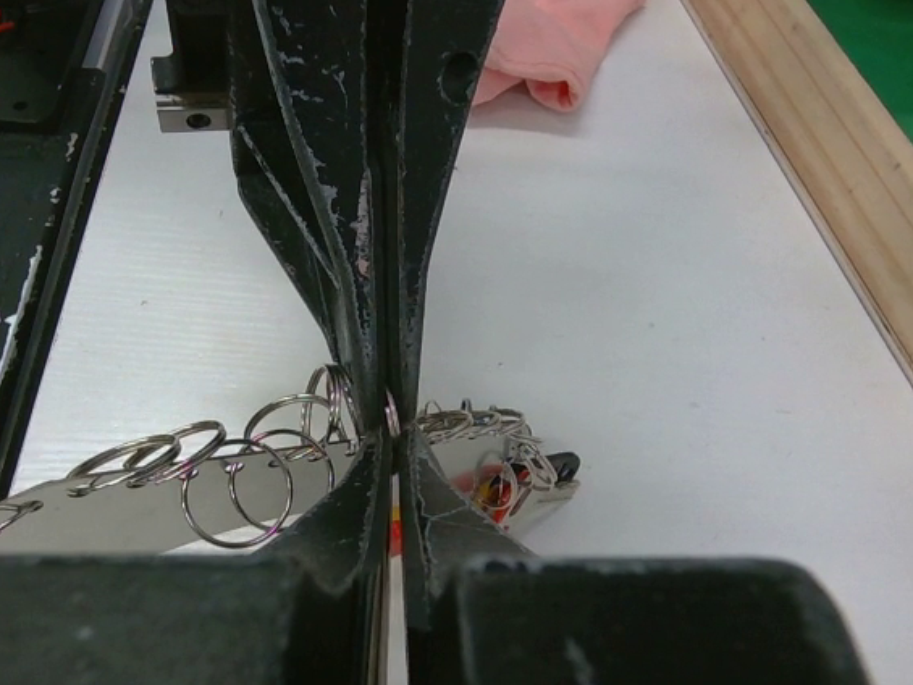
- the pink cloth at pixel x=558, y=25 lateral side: Right
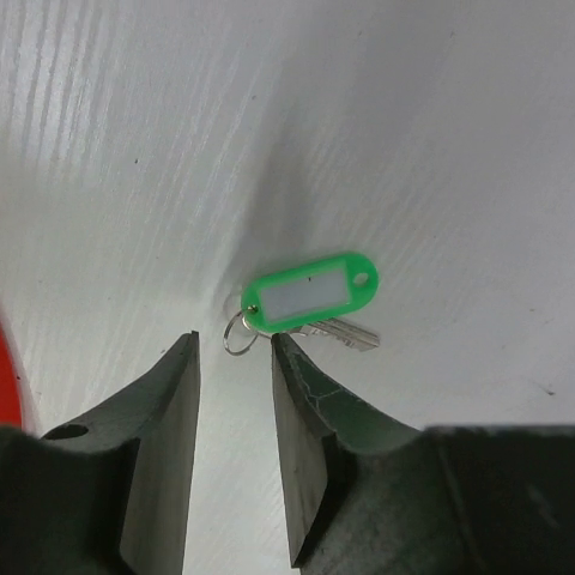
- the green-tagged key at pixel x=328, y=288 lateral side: Right
